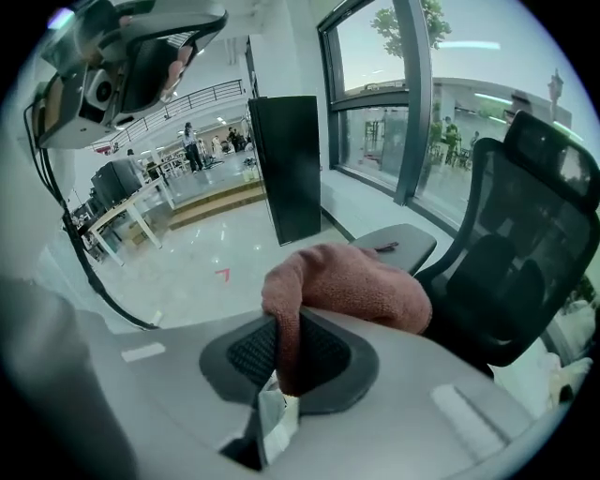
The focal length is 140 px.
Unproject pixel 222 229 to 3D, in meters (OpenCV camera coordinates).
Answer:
(-0.892, -0.085, 1.591)

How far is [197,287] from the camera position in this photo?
1.013 m

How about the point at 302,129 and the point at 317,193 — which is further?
the point at 317,193

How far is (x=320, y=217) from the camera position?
1.214 m

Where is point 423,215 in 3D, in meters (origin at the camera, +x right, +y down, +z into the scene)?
(0.784, -0.131, 0.702)

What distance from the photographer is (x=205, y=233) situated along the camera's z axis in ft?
5.151

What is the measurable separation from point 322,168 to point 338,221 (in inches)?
26.40

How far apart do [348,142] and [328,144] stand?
0.685 ft

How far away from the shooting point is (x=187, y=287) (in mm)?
1016

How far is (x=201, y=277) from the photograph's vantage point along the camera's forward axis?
3.581 feet

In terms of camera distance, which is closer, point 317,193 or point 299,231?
point 317,193

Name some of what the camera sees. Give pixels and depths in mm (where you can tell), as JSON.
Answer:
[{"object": "mesh office chair", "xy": [524, 254]}, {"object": "dark panel", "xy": [286, 164], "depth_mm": 832}]

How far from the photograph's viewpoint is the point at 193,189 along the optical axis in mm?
2376

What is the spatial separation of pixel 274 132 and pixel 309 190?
464 millimetres

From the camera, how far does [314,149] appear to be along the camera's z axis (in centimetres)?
82.8

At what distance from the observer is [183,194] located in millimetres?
2310

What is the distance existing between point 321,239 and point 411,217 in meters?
0.743

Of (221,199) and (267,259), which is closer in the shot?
(267,259)
